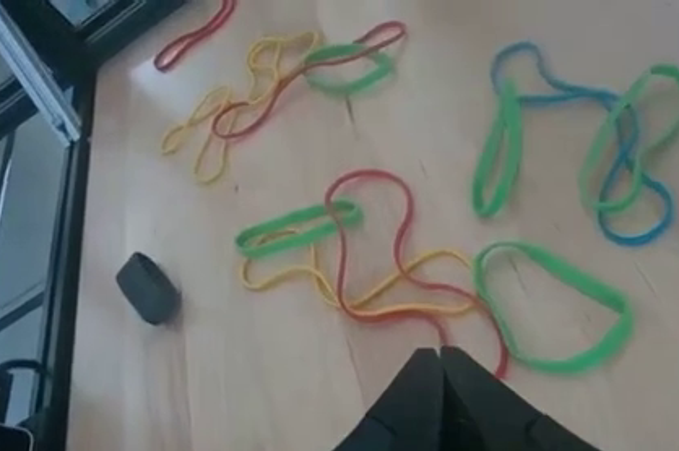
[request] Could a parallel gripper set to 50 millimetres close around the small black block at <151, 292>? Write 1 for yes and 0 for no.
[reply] 1
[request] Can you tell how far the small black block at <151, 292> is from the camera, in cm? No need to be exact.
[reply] 30 centimetres, roughly.
